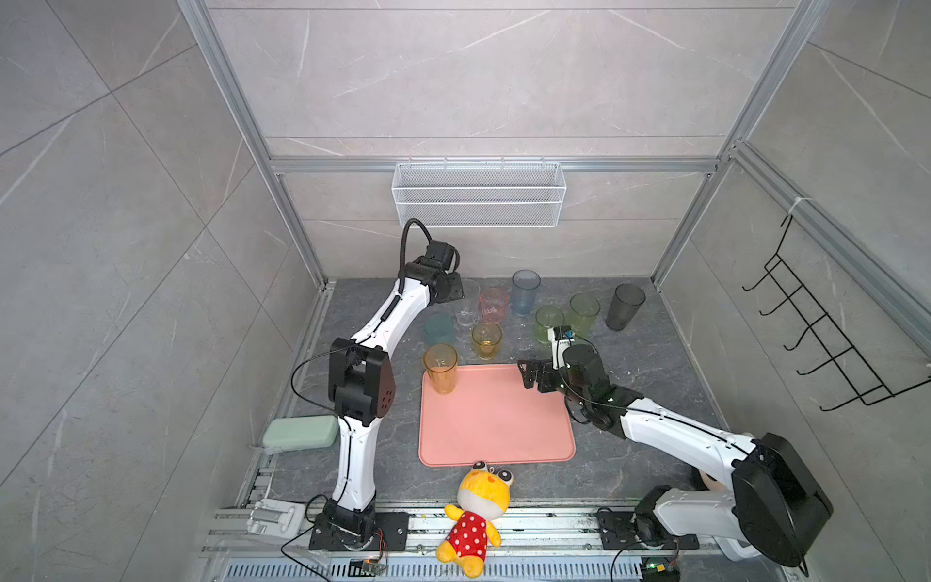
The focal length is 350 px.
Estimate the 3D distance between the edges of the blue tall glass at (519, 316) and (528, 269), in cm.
15.3
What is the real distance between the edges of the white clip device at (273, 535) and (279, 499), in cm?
6.6
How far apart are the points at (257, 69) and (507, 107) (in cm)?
56.5
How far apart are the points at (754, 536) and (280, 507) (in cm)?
85.5
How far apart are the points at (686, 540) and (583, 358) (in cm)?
46.7
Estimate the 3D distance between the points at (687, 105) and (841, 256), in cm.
47.6
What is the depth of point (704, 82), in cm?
81.6
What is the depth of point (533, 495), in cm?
79.7
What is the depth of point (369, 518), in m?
0.66
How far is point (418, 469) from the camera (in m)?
0.83
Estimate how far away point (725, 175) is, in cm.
95.5
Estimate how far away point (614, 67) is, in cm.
78.6
